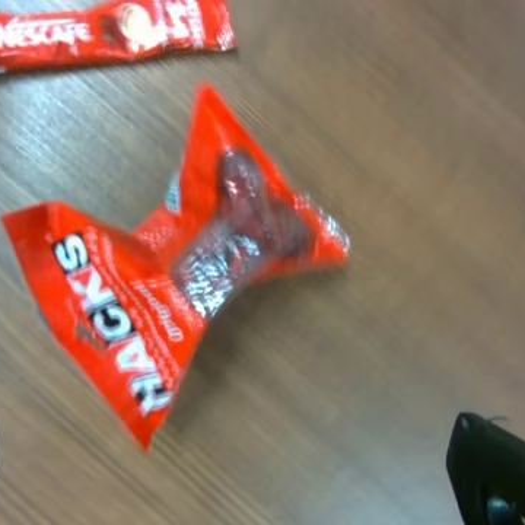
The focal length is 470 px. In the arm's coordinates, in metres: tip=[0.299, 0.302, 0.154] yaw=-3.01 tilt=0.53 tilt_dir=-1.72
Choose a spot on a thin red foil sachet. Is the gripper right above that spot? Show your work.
Thin red foil sachet: pixel (124, 31)
Going straight down, the gripper lands at: (181, 360)
Error right in the picture ≈ -0.029 m
Error up in the picture ≈ 0.168 m
Picture right, in the arm's axes = (cos(yaw), sin(yaw)) = (cos(-3.01), sin(-3.01)) = (-0.991, -0.131)
Picture up, in the arm's axes = (-sin(yaw), cos(yaw)) = (0.131, -0.991)
Move = error right · picture right + error up · picture up = -0.029 · (-0.991, -0.131) + 0.168 · (0.131, -0.991) = (0.051, -0.163) m
Target = tip + move = (0.299, 0.302) + (0.051, -0.163) = (0.350, 0.139) m
Length of the move = √(0.051² + (-0.163)²) = 0.171 m
Lined up (within 0.02 m)? 0.171 ≥ 0.02, so no
